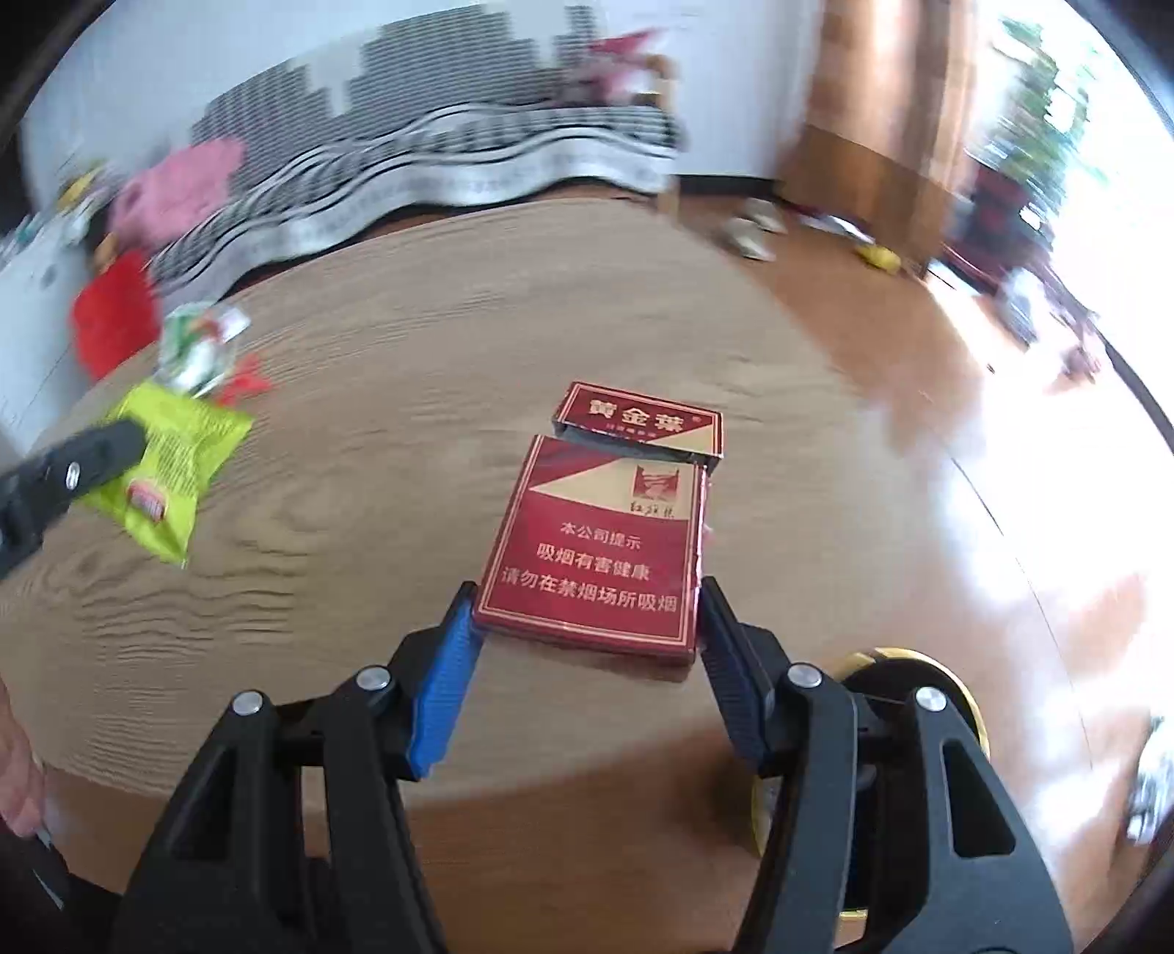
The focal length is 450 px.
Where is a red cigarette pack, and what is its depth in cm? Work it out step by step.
Position in the image: (596, 551)
Opposite edges: (499, 530), (698, 567)
Apparent size = √((698 - 499)² + (567 - 530)²) = 202 px
Real size ≈ 5.4 cm
Depth = focal length × real size / apparent size = 450 × 5.4 / 202 = 12.0 cm
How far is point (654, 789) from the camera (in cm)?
12.4
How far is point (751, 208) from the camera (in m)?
1.48
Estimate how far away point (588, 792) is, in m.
0.12
